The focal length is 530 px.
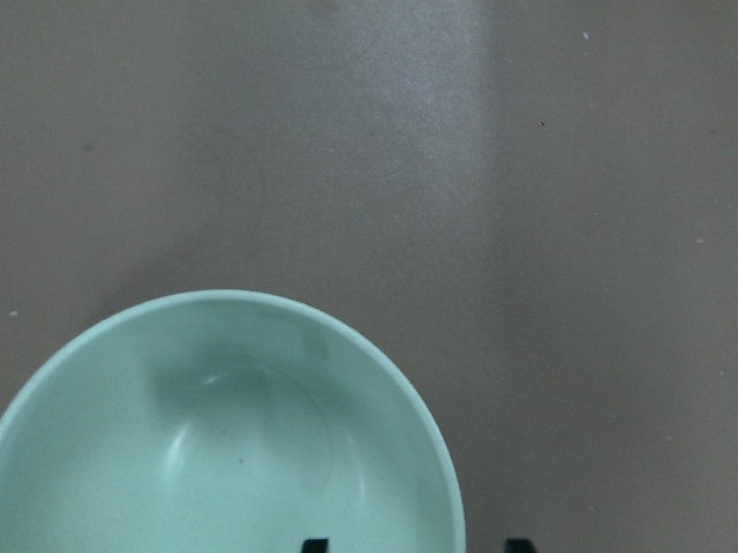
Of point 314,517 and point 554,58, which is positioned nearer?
point 314,517

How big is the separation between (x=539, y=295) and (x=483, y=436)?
58 millimetres

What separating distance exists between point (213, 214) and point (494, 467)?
5.67 inches

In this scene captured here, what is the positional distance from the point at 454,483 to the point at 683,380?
113 millimetres

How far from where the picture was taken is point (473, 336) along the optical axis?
0.204m

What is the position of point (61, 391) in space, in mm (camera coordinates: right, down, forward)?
(-88, 33, 153)

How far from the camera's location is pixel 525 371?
202 mm

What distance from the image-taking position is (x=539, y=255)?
0.683 feet

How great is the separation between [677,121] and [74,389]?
24.0 cm

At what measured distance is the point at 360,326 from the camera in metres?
0.205

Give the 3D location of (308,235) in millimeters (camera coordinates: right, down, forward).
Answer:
(-24, -15, 209)

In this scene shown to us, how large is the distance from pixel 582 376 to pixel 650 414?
2.9 centimetres

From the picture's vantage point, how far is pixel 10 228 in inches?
8.23

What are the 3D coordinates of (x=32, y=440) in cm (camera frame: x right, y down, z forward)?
(-9.6, 4.7, 15.1)

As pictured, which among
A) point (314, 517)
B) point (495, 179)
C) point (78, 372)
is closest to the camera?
point (78, 372)

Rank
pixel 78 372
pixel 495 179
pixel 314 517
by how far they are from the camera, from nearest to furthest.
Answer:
1. pixel 78 372
2. pixel 314 517
3. pixel 495 179

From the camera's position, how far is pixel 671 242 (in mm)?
209

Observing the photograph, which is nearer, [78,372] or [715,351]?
[78,372]

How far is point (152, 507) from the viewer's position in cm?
18.6

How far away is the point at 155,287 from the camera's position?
0.677 ft

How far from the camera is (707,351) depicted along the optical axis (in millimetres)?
203

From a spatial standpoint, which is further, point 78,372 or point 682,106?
point 682,106

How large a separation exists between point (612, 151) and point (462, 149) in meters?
0.060
